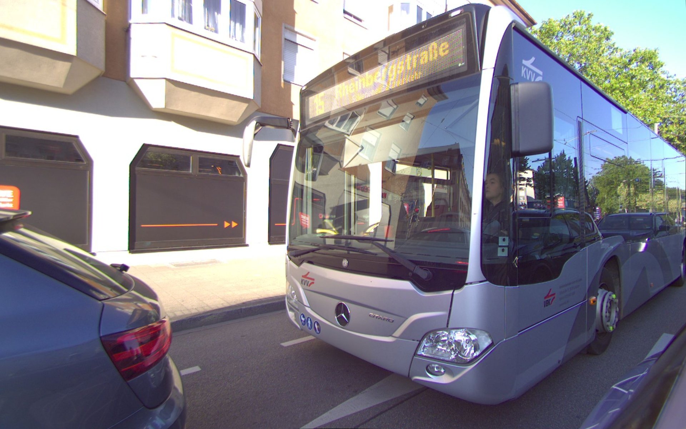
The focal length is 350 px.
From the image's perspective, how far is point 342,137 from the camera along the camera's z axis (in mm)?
3577

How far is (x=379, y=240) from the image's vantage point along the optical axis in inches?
122

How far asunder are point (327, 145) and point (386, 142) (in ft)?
4.17

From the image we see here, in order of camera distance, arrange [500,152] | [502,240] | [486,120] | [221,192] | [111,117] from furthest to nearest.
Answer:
[221,192] → [111,117] → [502,240] → [486,120] → [500,152]

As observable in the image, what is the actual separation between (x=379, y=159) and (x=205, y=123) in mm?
7325

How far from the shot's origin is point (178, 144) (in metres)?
8.79

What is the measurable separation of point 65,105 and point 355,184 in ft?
21.6

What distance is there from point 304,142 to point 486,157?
7.73 feet

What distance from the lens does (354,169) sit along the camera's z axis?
4824mm

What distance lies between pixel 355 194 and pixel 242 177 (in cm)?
601

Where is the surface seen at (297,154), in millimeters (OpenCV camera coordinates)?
(-476, -622, 4094)

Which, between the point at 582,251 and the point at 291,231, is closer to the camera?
the point at 582,251

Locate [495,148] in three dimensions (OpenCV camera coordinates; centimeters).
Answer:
(103, -39, 233)

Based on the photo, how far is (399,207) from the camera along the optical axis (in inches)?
132

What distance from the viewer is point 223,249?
31.5ft

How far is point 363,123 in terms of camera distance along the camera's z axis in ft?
11.0

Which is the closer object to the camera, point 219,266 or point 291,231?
point 291,231

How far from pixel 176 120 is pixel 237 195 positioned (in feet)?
7.87

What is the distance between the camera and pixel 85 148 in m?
7.57

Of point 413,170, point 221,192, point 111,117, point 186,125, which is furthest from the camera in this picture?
point 221,192

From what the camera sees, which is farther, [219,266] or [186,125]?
[186,125]

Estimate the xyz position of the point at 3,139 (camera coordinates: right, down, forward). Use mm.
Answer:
(-6358, -1285, 6724)

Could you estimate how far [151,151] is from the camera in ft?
27.9
